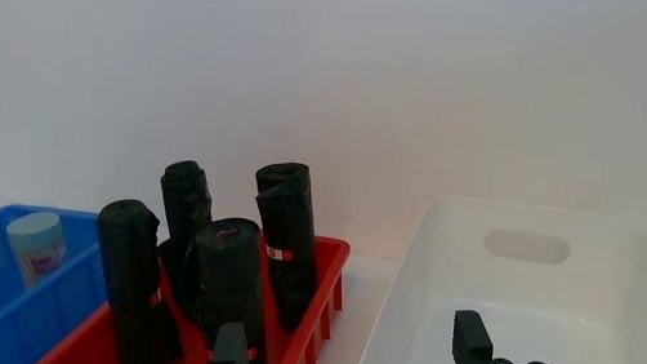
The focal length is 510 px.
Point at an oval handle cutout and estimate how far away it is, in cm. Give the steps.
Position in the image: (527, 247)
Edges: (484, 239), (569, 253)
Size in the image = sqrt((569 - 484)^2 + (253 - 239)^2) = 86 px
Physical size: about 7.9 cm
Distance from the camera = focal length * physical size / size in the image = 510 * 7.9 / 86 = 46.8 cm
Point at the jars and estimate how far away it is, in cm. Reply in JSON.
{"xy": [35, 242], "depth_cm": 51.1}
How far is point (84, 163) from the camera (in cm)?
69.7
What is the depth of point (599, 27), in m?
0.458
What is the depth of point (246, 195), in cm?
64.2
